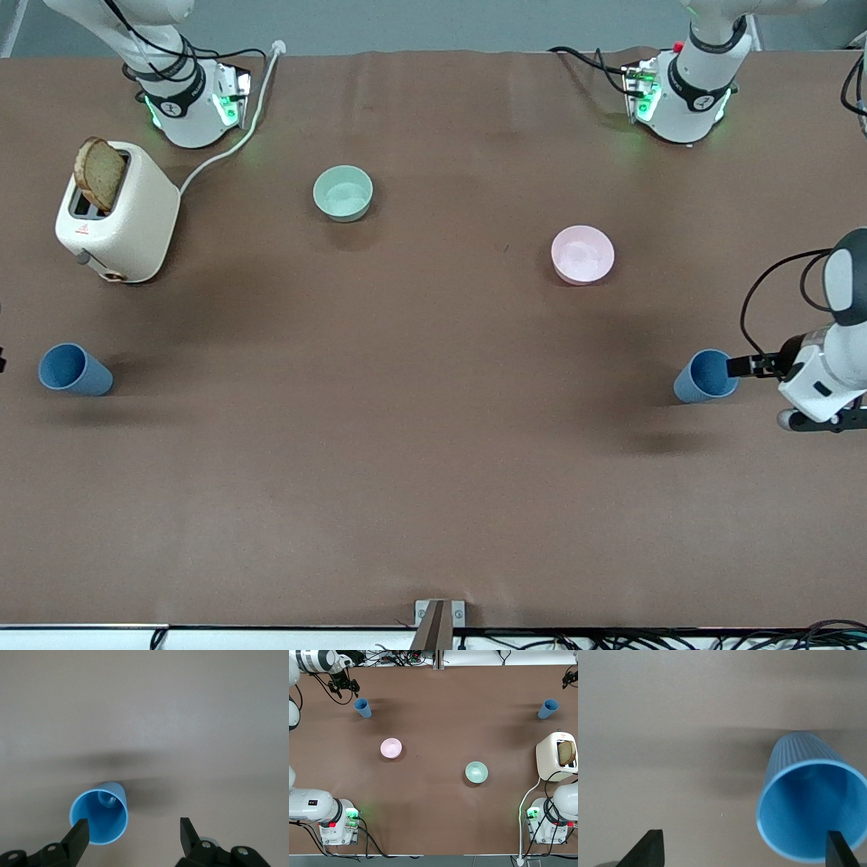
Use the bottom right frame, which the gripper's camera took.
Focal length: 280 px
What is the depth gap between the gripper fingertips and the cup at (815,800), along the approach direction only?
about 9.3 cm

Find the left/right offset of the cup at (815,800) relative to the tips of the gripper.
right: 6.0 cm

